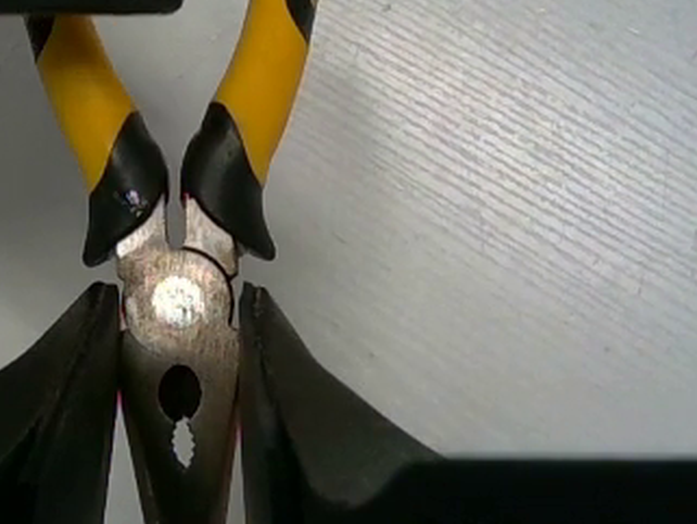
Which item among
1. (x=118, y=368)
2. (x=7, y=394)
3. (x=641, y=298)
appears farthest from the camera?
(x=641, y=298)

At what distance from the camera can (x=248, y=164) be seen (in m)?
0.14

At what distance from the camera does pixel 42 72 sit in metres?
0.14

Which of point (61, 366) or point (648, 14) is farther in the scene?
point (648, 14)

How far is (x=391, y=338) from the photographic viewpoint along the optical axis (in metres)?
0.27

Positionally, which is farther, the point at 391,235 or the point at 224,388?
the point at 391,235

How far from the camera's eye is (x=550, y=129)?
26.8 centimetres

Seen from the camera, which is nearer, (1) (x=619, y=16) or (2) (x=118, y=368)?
(2) (x=118, y=368)

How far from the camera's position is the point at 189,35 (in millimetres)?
279

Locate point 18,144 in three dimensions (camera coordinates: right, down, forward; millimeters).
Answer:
(-115, -41, 283)

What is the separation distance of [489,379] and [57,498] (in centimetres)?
19.5

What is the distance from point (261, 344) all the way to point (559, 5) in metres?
0.19

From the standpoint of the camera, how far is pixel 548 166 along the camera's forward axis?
267 millimetres

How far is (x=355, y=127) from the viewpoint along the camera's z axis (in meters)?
0.27

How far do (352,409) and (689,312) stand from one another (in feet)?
0.64

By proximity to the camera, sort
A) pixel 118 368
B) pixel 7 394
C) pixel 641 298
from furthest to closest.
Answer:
1. pixel 641 298
2. pixel 118 368
3. pixel 7 394

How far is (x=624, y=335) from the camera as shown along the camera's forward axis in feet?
0.86

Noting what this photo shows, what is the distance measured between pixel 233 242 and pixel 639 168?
0.16 meters

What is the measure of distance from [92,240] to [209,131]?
0.03 metres

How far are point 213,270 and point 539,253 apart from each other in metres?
0.15

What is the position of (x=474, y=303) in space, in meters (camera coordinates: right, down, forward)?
(0.037, 0.012, 0.267)

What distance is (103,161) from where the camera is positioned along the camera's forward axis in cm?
13.4

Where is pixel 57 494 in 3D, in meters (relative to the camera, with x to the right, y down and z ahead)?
(-0.030, 0.024, 0.085)
